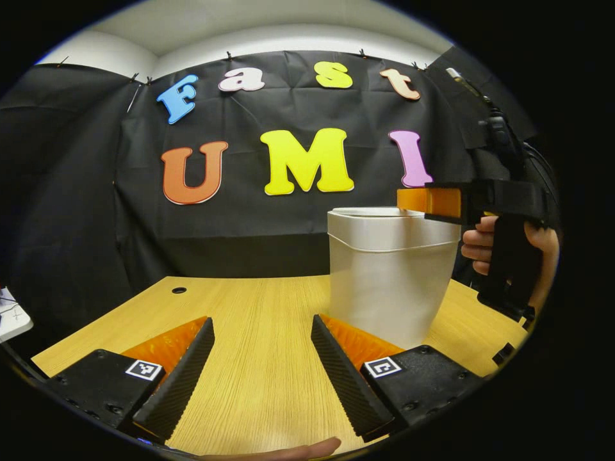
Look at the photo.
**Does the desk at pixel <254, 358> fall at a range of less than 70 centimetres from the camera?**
yep

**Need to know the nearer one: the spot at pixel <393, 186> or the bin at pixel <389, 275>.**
The bin at pixel <389, 275> is closer.

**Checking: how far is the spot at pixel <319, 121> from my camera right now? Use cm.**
That's 83.2 centimetres.

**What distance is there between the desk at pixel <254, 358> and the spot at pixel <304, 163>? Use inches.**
I get 31.2 inches.

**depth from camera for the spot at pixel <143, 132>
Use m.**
Approximately 0.655 metres.

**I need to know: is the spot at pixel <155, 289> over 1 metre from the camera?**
nope

